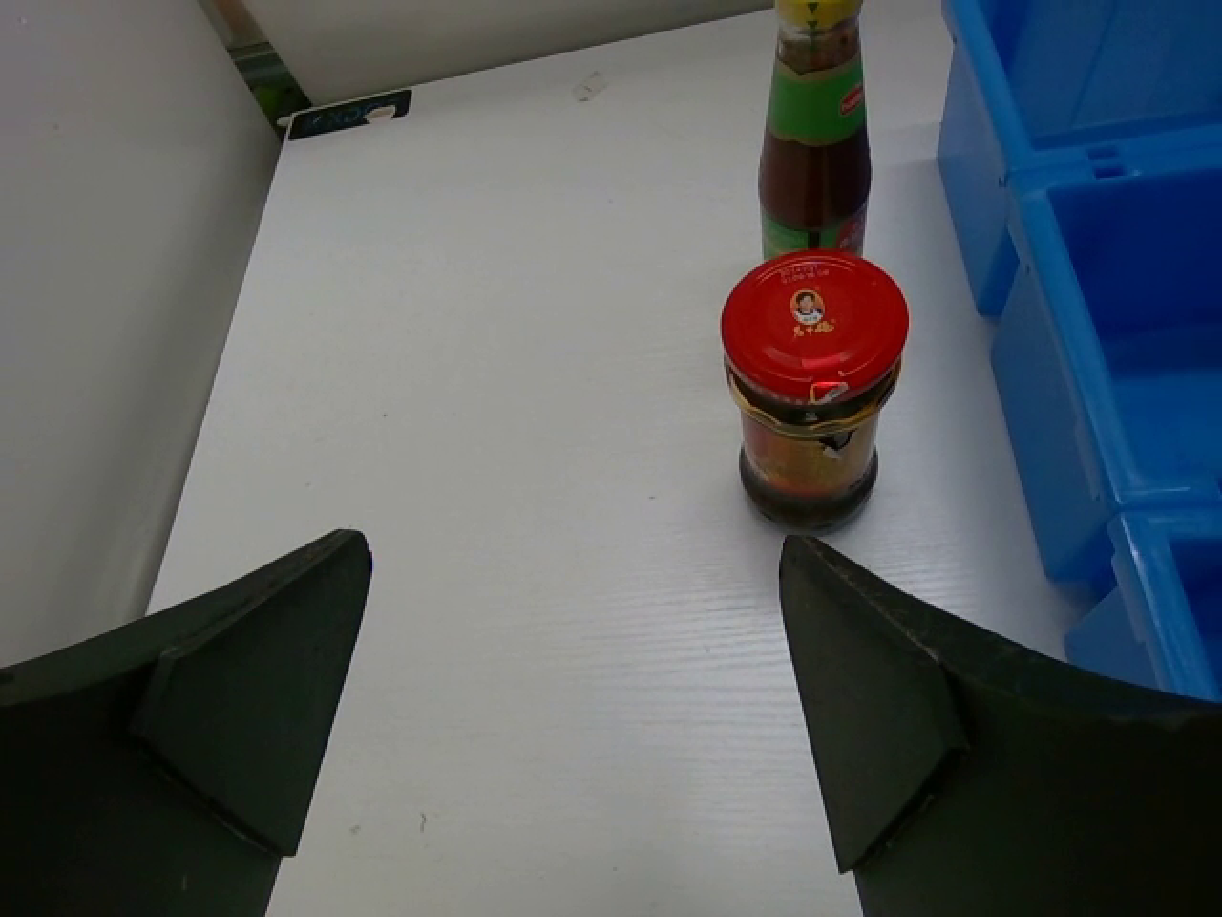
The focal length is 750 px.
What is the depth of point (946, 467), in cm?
37.4
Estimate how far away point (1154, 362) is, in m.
0.371
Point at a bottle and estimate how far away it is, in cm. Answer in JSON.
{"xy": [816, 142], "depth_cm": 32.1}
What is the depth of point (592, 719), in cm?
35.6
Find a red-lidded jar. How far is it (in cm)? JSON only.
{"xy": [816, 319], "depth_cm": 26.9}
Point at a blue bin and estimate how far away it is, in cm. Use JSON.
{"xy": [1152, 635], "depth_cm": 22.1}
